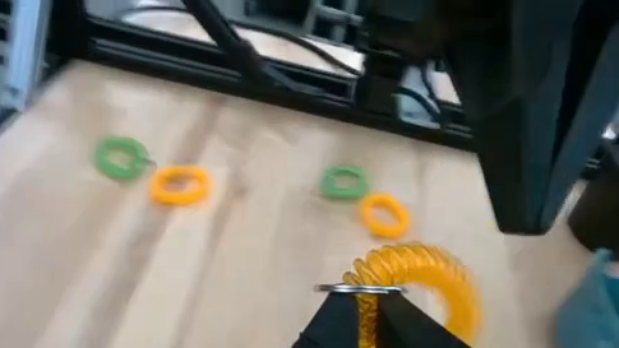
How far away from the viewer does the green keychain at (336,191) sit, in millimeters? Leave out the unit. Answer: 423
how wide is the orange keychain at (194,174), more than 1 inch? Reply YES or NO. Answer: YES.
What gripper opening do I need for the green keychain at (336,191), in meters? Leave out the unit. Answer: 0.049
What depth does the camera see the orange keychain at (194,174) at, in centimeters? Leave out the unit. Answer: 39.7
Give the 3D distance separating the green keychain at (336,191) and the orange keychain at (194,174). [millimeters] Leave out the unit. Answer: 140
